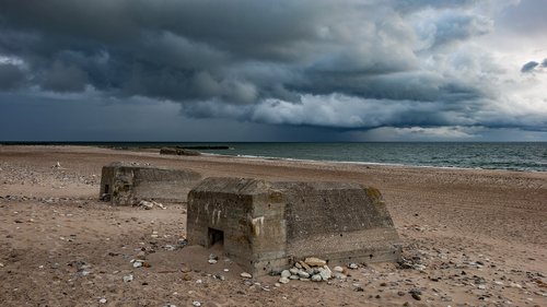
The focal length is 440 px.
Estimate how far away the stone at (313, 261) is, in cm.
669.9
